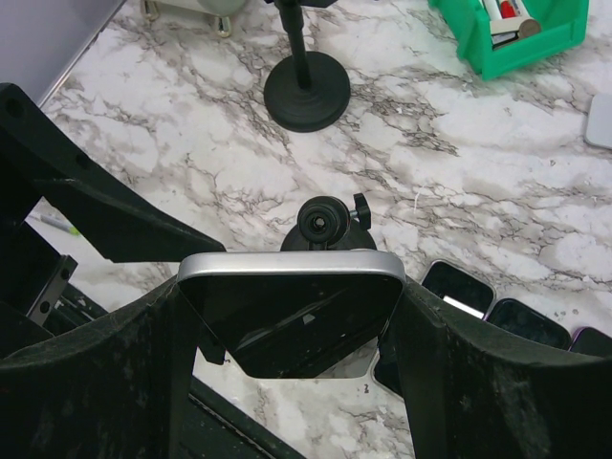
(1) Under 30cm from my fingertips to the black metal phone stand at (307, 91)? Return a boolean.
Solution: false
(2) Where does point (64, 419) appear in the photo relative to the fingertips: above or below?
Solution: below
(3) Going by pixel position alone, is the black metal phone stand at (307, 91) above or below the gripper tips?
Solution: above
